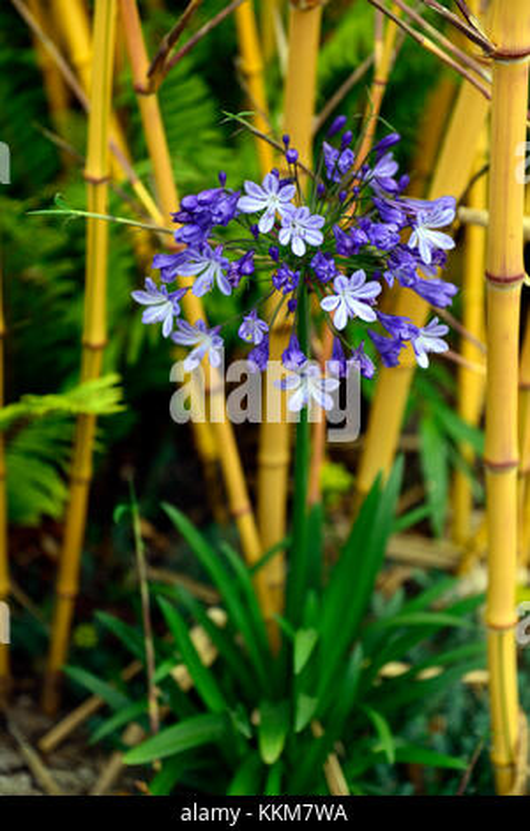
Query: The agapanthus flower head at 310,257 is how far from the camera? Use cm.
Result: 78.4
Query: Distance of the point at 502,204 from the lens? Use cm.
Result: 81.9
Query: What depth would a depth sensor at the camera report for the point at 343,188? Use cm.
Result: 79.7
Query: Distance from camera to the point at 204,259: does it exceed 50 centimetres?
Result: yes
